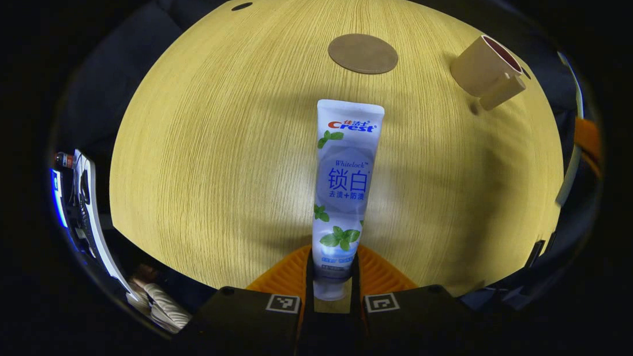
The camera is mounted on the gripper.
### What is the range offset of the spot at <403, 215> behind the spot at <421, 291>? Answer in metres. No need to be exact. Digits only.
0.10

### which is nearer, the spot at <344, 133> or the spot at <280, 229>
spot at <344, 133>

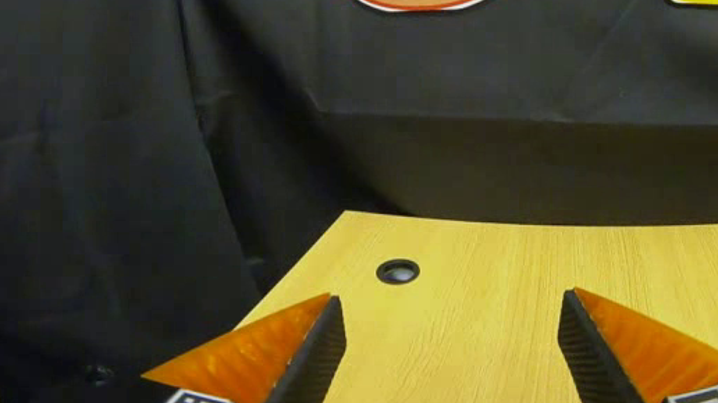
### which is nearer, the spot at <675, 154> or the spot at <253, 93>
spot at <675, 154>

